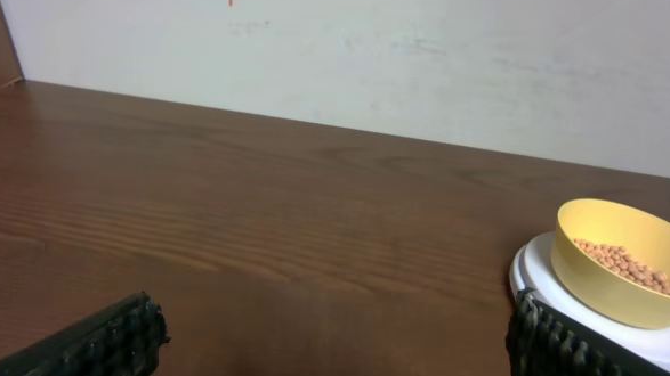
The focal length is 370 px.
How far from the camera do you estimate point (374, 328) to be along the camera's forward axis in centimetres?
28.5

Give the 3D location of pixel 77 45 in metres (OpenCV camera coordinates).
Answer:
(-0.402, -0.223, 0.578)

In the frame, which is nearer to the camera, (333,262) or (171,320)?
(171,320)

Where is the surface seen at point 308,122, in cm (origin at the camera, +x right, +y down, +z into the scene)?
(-4.2, -10.7, 60.6)

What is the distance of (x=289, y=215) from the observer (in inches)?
15.39

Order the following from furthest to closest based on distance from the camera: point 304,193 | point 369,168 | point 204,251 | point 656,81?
point 656,81 > point 369,168 > point 304,193 > point 204,251

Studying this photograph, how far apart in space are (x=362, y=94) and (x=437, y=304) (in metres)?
0.369

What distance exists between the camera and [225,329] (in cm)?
26.8

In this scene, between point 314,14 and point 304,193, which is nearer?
point 304,193

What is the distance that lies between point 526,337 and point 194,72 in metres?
0.606

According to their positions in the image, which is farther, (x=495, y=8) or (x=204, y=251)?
(x=495, y=8)

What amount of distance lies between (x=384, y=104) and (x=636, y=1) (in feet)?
1.184

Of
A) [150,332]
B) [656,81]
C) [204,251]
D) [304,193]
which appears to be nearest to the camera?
[150,332]

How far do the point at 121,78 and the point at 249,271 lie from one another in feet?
1.522

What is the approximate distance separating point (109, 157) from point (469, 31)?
50.4 centimetres

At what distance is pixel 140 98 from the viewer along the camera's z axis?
603mm

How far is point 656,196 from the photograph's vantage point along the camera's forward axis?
54.5cm

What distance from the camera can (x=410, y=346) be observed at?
10.83 inches

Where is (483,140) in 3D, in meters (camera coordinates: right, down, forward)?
(0.245, -0.078, 0.607)

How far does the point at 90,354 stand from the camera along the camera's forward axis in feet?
0.228

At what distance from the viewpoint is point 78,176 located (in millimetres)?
402

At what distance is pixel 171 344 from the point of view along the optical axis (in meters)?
0.252

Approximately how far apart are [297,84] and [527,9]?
345 mm
